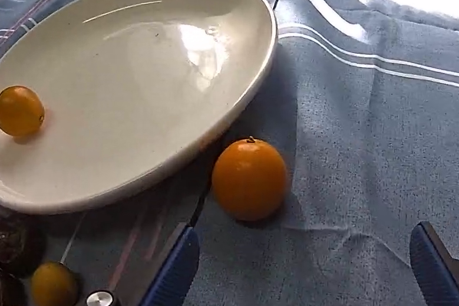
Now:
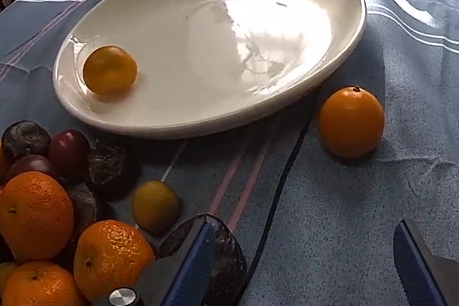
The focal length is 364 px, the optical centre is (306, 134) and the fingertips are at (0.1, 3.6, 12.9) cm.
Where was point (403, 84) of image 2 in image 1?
[316, 129]
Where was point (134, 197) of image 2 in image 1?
[32, 282]
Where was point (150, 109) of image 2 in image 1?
[53, 171]
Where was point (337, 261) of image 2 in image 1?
out of view
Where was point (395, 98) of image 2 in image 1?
[306, 148]
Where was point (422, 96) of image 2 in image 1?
[338, 144]
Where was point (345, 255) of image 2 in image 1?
out of view
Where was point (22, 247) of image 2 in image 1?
out of view
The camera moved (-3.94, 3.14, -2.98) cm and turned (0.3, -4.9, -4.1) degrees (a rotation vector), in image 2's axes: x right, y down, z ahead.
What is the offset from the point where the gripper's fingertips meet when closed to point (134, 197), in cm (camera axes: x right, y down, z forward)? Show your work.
Same point in image 1: (32, 282)
Lens distortion: too large to triangulate
Estimated depth ≈ 17.1 cm
Right of the camera ≈ -8.9 cm
Down from the camera ≈ 3.3 cm
From the fingertips = (right, down, depth) − fingertips = (-8.9, 3.3, 17.1) − (0.1, 3.6, 12.9) = (-9.0, -0.3, 4.2) cm
Between the fingers? no
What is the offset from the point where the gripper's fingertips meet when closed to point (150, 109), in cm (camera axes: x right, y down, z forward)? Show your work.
Same point in image 1: (53, 171)
Lens distortion: too large to triangulate
Estimated depth ≈ 23.5 cm
Right of the camera ≈ -10.8 cm
Down from the camera ≈ -1.7 cm
From the fingertips = (right, down, depth) − fingertips = (-10.8, -1.7, 23.5) − (0.1, 3.6, 12.9) = (-10.9, -5.3, 10.6) cm
Between the fingers? no
